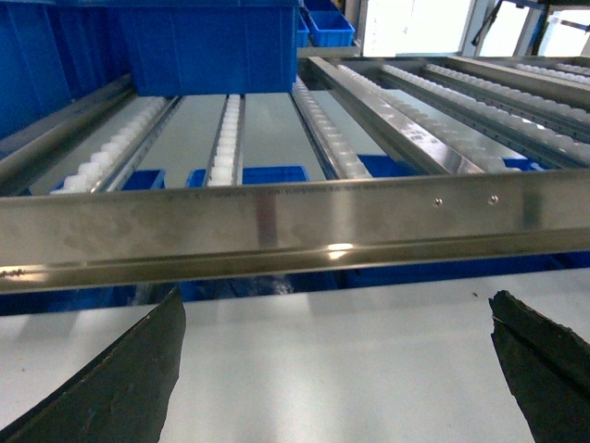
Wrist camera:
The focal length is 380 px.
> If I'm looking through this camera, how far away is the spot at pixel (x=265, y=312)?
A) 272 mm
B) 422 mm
B)
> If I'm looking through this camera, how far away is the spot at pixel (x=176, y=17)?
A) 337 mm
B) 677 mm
B)
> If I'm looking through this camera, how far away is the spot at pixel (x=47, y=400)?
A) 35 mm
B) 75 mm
B)
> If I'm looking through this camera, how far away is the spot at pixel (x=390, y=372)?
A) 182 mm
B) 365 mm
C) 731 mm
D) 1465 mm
B)
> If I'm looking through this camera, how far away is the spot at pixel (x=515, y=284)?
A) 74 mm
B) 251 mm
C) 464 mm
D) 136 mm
C)
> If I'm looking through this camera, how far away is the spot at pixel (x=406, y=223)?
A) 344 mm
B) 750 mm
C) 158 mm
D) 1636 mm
A)
